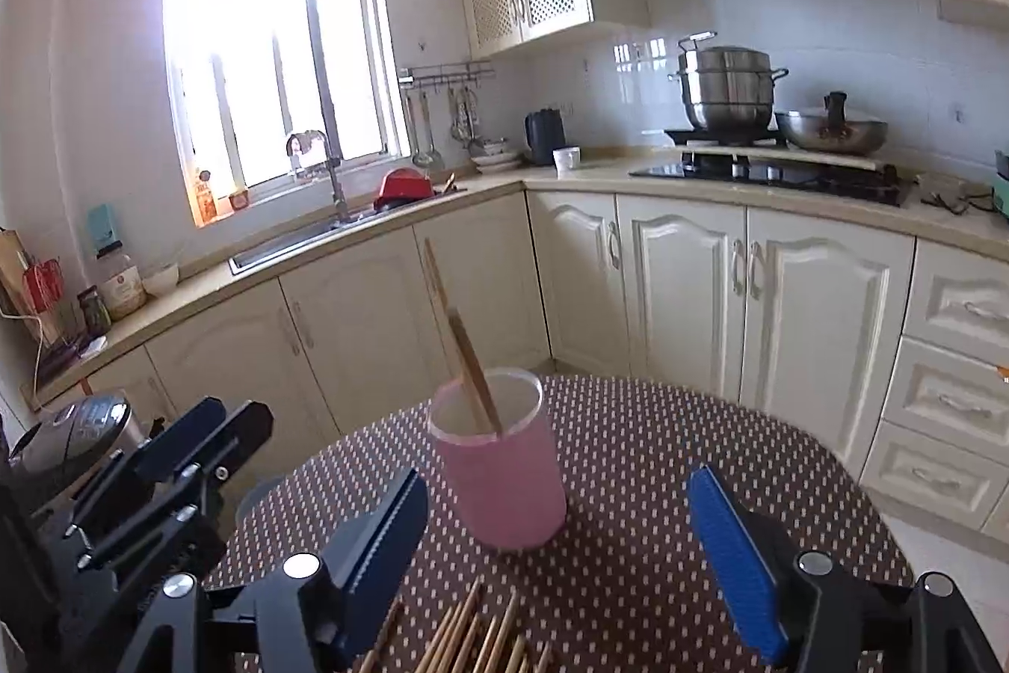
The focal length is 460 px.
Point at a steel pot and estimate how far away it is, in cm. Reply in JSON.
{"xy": [824, 131], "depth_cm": 87.1}
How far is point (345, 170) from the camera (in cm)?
163.0
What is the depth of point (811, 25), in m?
1.020
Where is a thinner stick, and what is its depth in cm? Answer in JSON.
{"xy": [545, 657], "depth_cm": 23.7}
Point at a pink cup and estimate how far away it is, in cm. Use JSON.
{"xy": [508, 485], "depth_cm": 29.2}
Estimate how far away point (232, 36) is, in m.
1.133
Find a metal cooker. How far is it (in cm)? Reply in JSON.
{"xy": [728, 84], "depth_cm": 105.3}
